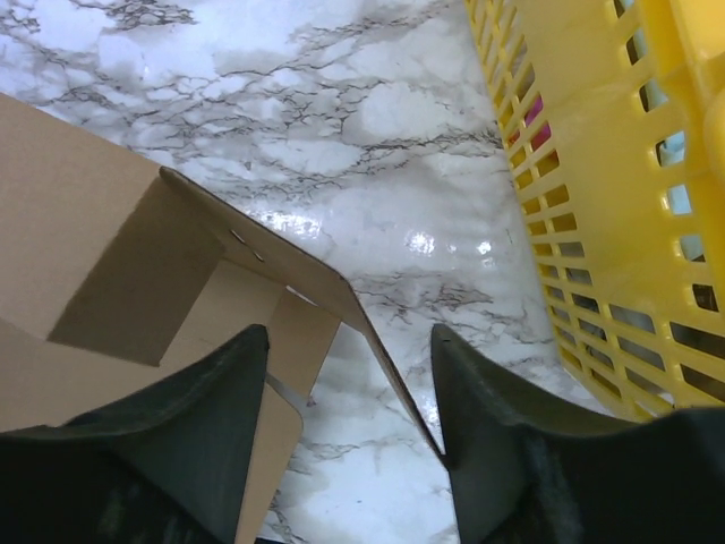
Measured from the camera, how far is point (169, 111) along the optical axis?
336mm

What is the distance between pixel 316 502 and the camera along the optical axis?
0.33 m

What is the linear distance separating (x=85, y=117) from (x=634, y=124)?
0.37 metres

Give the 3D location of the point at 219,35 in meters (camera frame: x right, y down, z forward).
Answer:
(-0.112, -0.182, 0.336)

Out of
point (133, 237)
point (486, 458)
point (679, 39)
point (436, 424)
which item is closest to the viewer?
point (486, 458)

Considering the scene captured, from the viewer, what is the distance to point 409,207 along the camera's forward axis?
33.0 cm

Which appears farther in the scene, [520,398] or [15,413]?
[15,413]

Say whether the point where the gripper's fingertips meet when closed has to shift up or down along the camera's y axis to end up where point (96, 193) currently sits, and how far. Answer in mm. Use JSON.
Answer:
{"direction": "up", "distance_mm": 44}

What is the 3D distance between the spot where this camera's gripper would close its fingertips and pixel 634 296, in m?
0.12

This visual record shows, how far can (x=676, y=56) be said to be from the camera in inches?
3.97

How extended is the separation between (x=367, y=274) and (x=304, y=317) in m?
0.06

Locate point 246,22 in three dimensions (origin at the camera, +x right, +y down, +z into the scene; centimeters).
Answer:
(-9.1, -19.2, 33.5)

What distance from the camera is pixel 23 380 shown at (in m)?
0.34

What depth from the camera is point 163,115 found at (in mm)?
336

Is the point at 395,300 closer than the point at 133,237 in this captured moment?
No

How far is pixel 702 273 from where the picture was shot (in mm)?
130

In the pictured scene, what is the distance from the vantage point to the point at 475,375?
9.6 centimetres

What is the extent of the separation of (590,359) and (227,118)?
0.30 meters

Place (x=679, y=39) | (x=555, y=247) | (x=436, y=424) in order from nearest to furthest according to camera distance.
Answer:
(x=679, y=39) → (x=555, y=247) → (x=436, y=424)

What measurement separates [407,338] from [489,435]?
0.25 m

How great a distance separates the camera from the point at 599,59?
6.09 inches

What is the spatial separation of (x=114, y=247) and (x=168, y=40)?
0.915ft

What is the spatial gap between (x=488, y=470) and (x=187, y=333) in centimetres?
29.7

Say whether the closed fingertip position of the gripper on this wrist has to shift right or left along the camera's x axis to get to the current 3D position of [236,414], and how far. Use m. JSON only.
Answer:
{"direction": "left", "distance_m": 0.026}

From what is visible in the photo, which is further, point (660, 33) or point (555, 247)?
point (555, 247)

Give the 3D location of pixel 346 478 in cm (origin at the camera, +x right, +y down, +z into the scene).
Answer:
(-1.5, 15.2, 33.0)

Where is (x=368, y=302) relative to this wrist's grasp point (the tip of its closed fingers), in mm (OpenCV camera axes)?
(8, 1, 182)
